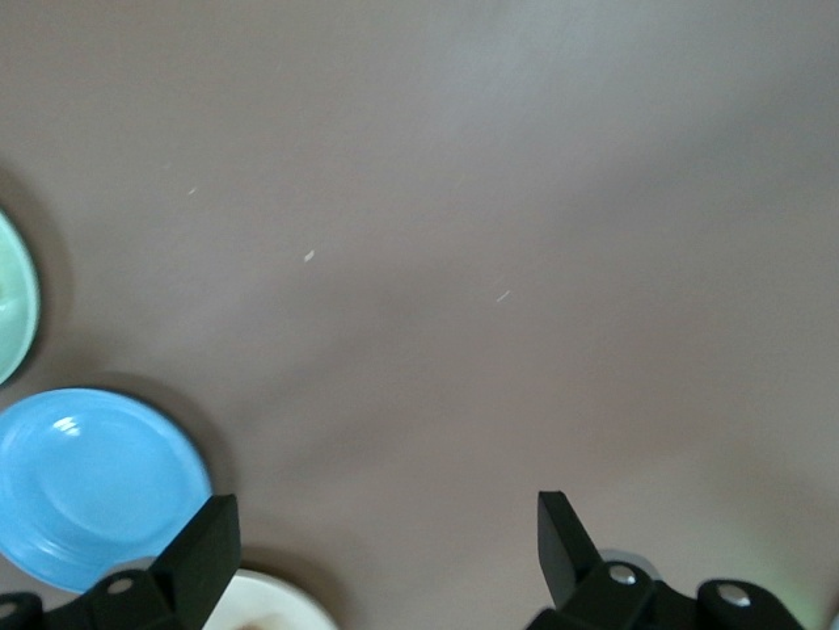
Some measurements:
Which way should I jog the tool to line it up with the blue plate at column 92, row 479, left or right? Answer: Left
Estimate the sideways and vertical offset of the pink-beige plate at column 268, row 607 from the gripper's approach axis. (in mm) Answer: Left by 133 mm and down by 249 mm
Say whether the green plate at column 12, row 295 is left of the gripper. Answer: Yes
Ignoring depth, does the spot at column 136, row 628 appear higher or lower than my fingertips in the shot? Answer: Lower
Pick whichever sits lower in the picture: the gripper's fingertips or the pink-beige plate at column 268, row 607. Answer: The pink-beige plate at column 268, row 607
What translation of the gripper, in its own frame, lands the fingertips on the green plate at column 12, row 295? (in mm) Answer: Left by 312 mm, up by 49 mm and forward by 245 mm
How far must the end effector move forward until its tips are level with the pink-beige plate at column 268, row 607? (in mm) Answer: ~286 mm
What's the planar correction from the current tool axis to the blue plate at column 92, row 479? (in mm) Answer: Left by 277 mm and down by 115 mm
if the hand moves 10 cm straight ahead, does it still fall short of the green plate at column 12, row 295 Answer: Yes
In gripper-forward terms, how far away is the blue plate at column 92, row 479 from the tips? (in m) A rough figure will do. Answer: ~0.27 m
